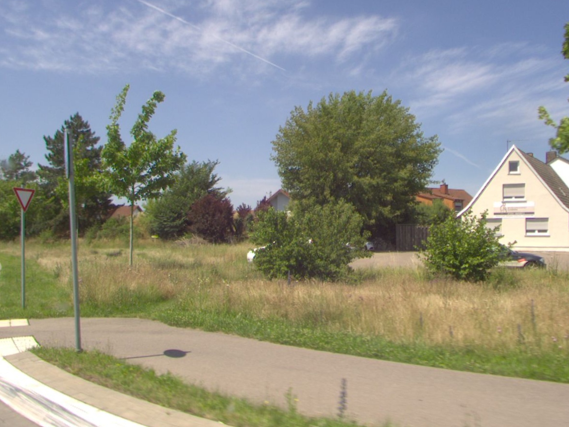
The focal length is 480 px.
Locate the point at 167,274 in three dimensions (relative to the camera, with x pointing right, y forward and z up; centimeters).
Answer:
(-387, 1591, -196)

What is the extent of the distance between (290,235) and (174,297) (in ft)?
15.4

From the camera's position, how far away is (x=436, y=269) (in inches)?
556

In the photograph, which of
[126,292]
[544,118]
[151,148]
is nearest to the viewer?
[544,118]

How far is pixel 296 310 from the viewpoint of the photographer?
8.95 meters

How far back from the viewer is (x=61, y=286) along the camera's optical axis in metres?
15.1

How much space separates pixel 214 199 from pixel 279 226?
31357 mm

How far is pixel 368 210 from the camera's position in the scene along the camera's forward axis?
126 feet

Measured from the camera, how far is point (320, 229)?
1468cm

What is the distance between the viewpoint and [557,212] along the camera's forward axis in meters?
36.4

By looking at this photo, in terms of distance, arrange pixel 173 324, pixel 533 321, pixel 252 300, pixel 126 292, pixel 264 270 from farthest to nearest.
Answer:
1. pixel 264 270
2. pixel 126 292
3. pixel 252 300
4. pixel 173 324
5. pixel 533 321

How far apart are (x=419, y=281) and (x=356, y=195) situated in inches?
1072

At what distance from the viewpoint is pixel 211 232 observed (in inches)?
1750

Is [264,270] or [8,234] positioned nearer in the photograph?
[264,270]

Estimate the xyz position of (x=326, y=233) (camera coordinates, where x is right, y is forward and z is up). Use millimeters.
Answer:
(1196, 13528, -553)

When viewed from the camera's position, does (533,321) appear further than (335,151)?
No

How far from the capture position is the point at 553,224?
36428 millimetres

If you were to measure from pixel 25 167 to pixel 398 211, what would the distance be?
5174 centimetres

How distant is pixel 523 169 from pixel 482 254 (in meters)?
26.6

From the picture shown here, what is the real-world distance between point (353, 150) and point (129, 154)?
905 inches

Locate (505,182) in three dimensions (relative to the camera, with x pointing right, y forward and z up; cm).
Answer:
(1773, 3766, 240)

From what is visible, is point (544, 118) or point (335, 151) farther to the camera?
point (335, 151)

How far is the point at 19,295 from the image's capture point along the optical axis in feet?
42.2
